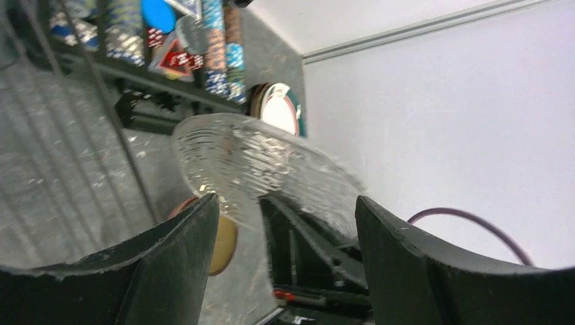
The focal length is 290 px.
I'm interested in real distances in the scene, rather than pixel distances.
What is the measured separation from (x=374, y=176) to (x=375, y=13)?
0.454 metres

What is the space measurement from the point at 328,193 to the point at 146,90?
0.915ft

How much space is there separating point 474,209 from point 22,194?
883mm

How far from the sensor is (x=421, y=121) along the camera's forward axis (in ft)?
2.722

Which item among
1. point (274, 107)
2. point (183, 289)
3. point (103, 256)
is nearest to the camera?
point (103, 256)

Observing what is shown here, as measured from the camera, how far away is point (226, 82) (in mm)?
480

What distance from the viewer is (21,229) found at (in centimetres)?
28.7

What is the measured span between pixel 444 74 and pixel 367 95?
216mm

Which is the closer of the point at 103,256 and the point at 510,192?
the point at 103,256

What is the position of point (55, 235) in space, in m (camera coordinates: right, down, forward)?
(-0.255, 0.078, 0.312)

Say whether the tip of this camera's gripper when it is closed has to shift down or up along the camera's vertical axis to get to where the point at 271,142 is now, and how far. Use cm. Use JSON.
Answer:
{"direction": "up", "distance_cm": 3.3}

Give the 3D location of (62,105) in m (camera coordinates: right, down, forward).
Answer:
(-0.260, -0.065, 0.328)

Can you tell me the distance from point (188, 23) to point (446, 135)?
695 mm

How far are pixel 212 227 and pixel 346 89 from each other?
0.871m

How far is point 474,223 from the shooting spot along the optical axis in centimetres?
75.5

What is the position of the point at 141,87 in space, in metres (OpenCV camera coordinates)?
(-0.186, -0.094, 0.359)

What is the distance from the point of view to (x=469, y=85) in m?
0.780

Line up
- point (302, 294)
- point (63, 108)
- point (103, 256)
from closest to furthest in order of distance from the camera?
point (103, 256), point (302, 294), point (63, 108)

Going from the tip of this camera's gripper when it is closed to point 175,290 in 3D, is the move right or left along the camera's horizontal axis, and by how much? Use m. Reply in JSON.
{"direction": "left", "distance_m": 0.034}

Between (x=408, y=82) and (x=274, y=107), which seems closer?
(x=274, y=107)

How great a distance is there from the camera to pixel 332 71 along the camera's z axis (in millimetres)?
962

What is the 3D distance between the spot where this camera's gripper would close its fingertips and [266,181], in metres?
0.083

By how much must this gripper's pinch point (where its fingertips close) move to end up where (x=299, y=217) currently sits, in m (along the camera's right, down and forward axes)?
(0.008, 0.026, 0.094)

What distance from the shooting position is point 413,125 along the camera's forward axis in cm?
83.9

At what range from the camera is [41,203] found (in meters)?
0.303

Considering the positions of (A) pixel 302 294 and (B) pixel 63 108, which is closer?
(A) pixel 302 294

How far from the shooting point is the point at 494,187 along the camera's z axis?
2.426 ft
